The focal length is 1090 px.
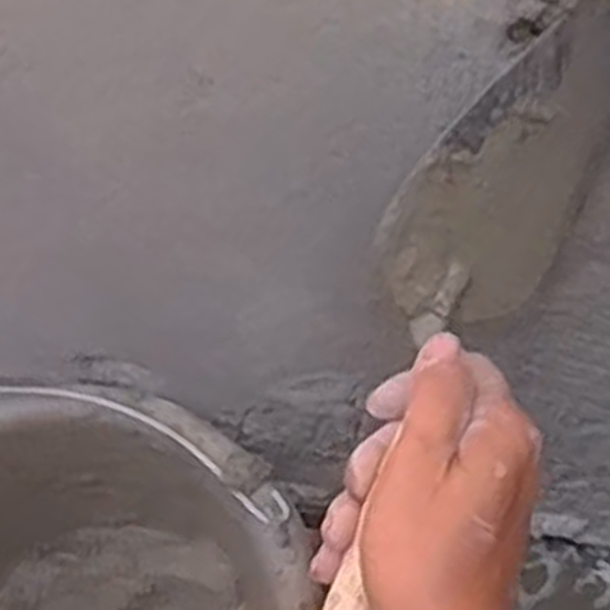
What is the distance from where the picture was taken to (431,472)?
0.39 meters

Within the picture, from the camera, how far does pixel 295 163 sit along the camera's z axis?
497mm

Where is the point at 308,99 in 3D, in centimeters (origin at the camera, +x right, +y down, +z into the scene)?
(0.3, -8.4, 46.9)

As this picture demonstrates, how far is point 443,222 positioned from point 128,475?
29.4cm

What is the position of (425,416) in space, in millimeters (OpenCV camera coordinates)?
(44, 41, 397)

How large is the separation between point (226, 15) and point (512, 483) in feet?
0.70

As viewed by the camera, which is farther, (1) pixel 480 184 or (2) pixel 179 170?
(2) pixel 179 170

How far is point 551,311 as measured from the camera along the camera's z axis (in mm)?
548

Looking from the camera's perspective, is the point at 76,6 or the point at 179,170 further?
the point at 179,170

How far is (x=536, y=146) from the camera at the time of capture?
1.433ft

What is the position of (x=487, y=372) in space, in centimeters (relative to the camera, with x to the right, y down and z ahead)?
(7.3, 2.7, 43.1)

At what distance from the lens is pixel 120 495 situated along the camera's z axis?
2.169ft

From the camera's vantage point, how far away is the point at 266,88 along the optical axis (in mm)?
470

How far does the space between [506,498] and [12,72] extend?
274 mm

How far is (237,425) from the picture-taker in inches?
27.01

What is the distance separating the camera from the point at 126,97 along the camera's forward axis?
48.7 centimetres

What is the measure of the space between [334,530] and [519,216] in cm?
14.9

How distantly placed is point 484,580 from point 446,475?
0.04m

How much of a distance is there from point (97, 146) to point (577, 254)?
22.5 cm

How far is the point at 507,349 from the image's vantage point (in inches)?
22.61
